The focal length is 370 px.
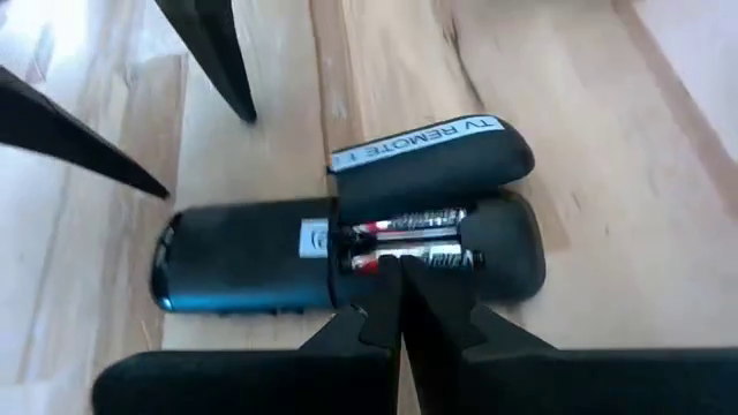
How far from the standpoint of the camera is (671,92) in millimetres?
148

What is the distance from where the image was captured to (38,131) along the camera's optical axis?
0.384ft

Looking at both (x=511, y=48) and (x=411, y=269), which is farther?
(x=511, y=48)

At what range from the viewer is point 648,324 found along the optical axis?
0.384 feet

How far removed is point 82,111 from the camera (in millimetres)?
199

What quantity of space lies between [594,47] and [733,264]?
0.100 m

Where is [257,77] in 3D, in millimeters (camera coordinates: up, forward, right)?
(66, 188, -55)

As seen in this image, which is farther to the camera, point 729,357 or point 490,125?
point 490,125

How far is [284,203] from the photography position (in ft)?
0.454

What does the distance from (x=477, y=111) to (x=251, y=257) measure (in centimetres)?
10.9

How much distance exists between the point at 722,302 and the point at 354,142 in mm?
138

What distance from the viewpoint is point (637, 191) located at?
134 millimetres

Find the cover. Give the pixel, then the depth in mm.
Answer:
[429, 152], 128 mm

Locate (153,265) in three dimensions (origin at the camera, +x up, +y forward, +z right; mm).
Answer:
(-21, 136, -77)

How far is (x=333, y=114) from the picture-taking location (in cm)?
17.1

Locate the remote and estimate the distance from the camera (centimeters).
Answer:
(347, 262), 12.5 centimeters

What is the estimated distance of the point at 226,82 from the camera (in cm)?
15.6

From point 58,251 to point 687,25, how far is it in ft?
0.954

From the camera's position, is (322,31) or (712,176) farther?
(322,31)

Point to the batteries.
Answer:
[436,250]
